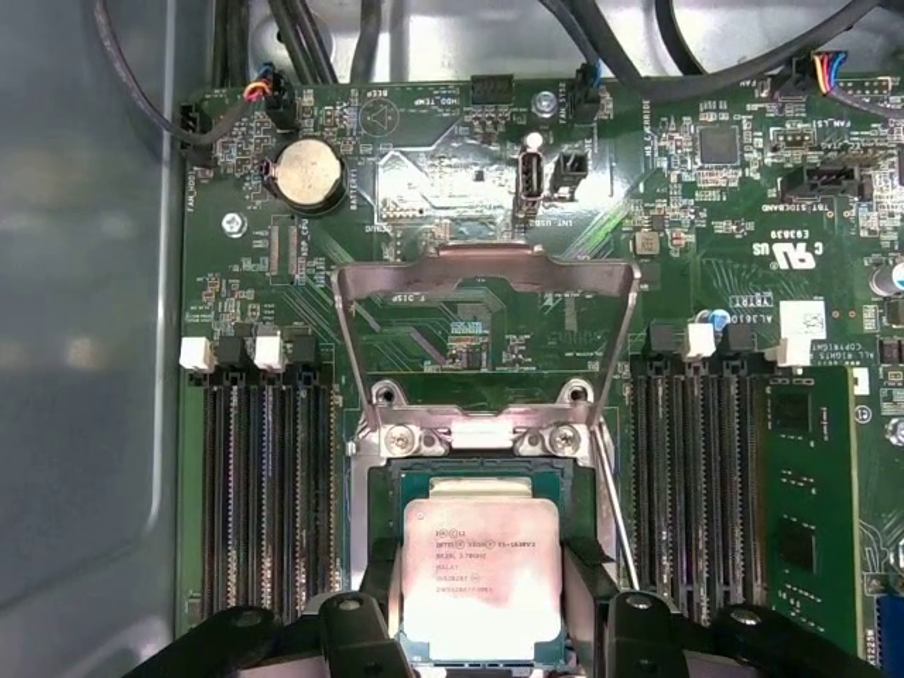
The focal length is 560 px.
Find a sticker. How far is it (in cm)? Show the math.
Pixel: (801, 318)
Edge pixels: (780, 319), (825, 319)
Apparent span = 825 - 780 = 45 px
Real span: about 1.3 cm
Distance = focal length * real span / apparent span = 560 * 1.3 / 45 = 16.2 cm
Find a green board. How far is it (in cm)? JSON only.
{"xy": [680, 197], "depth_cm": 16.6}
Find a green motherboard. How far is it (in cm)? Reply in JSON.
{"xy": [752, 201], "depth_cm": 16.6}
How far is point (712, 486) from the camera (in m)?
0.158
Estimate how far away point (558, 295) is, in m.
0.165
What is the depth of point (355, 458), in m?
0.162
